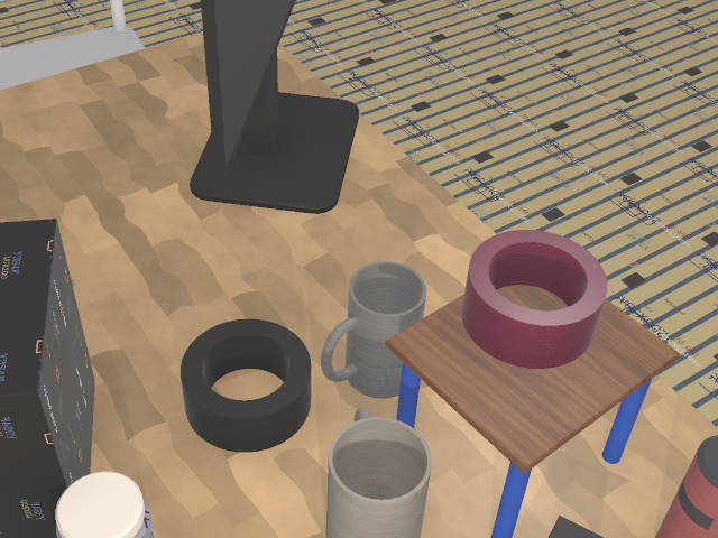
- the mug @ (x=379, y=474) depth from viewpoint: 0.765 m
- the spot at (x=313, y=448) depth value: 0.831 m
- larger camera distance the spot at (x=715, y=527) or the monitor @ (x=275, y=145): the monitor @ (x=275, y=145)
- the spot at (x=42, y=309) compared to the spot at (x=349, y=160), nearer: the spot at (x=42, y=309)
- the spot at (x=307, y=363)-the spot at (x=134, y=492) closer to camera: the spot at (x=134, y=492)
